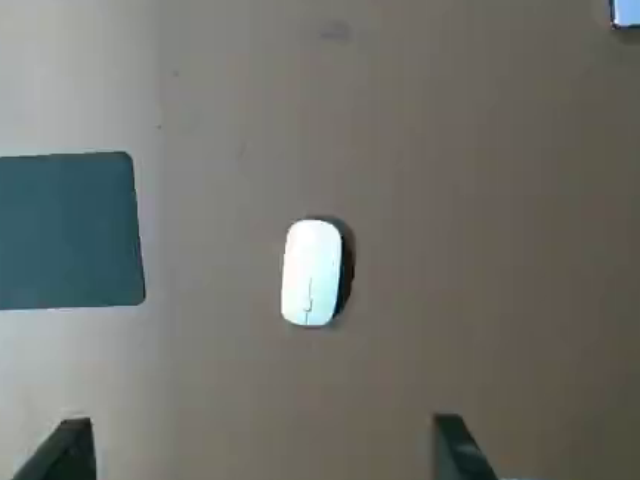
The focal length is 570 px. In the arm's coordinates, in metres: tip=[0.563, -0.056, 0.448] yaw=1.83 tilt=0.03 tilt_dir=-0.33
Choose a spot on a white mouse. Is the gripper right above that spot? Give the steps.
White mouse: pixel (315, 241)
Spot straight below the gripper: (298, 214)
Offset right in the picture ≈ 0.017 m
Offset up in the picture ≈ -0.024 m
Picture right, in the arm's axes = (cos(yaw), sin(yaw)) = (cos(1.83), sin(1.83)) = (-0.256, 0.967)
Picture up, in the arm's axes = (-sin(yaw), cos(yaw)) = (-0.967, -0.256)
Move = offset right * picture right + offset up * picture up = 0.017 * (-0.256, 0.967) + (-0.024) * (-0.967, -0.256) = (0.019, 0.023) m
Target = tip + move = (0.563, -0.056) + (0.019, 0.023) = (0.582, -0.033) m
Distance to move = sqrt(0.019^2 + 0.023^2) = 0.030 m
Lined up (within 0.02 m)? 0.030 >= 0.02, so no
